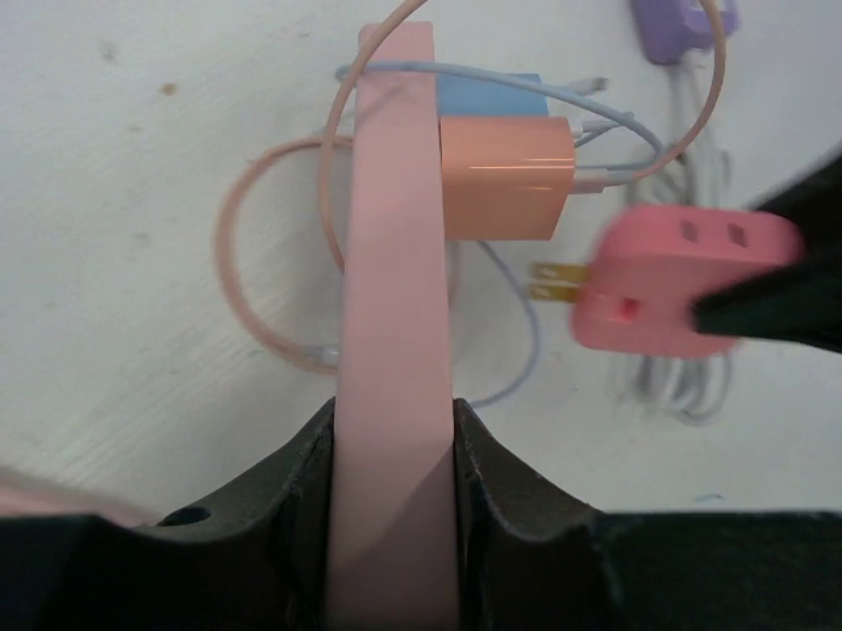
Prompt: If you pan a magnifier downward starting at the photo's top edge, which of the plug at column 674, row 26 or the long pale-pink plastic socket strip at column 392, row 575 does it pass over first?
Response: The plug

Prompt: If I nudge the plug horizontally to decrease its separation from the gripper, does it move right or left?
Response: Left

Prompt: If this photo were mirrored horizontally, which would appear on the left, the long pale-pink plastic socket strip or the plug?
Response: The plug

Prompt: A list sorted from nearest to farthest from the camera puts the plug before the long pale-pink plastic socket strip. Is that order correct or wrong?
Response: Wrong

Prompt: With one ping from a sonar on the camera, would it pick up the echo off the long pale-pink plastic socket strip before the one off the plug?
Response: Yes

